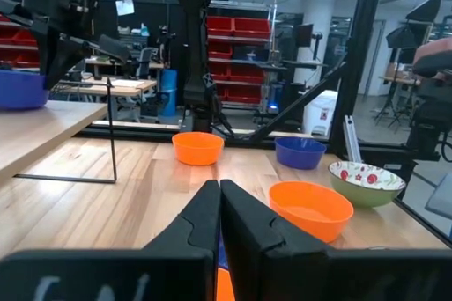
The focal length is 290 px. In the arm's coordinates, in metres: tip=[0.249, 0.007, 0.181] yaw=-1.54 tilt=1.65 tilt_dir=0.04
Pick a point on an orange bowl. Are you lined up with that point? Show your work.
Orange bowl: pixel (309, 204)
Going straight down, the gripper lands: below the picture
Gap right in the picture ≈ 0.189 m
Gap up in the picture ≈ 0.329 m
Picture right, in the arm's axes = (cos(yaw), sin(yaw)) = (cos(-1.54), sin(-1.54)) = (0.031, -1.000)
Picture up, in the arm's axes = (-sin(yaw), cos(yaw)) = (1.000, 0.031)
Move = gap right × picture right + gap up × picture up = 0.189 × (0.031, -1.000) + 0.329 × (1.000, 0.031) = (0.335, -0.179) m
Goal = tip + move = (0.249, 0.007) + (0.335, -0.179) = (0.584, -0.172) m
Distance to move = √(0.335² + (-0.179)²) = 0.380 m
Lined up (within 0.02 m)? 0.380 ≥ 0.02, so no
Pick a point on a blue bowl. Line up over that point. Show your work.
Blue bowl: pixel (0, 89)
Going straight down, the gripper lands: below the picture
Gap right in the picture ≈ -0.273 m
Gap up in the picture ≈ 0.282 m
Picture right, in the arm's axes = (cos(yaw), sin(yaw)) = (cos(-1.54), sin(-1.54)) = (0.031, -1.000)
Picture up, in the arm's axes = (-sin(yaw), cos(yaw)) = (1.000, 0.031)
Move = gap right × picture right + gap up × picture up = -0.273 × (0.031, -1.000) + 0.282 × (1.000, 0.031) = (0.274, 0.282) m
Goal = tip + move = (0.249, 0.007) + (0.274, 0.282) = (0.523, 0.289) m
Distance to move = √(0.274² + 0.282²) = 0.393 m
Lined up to begin with (within 0.02 m)? 0.393 ≥ 0.02, so no
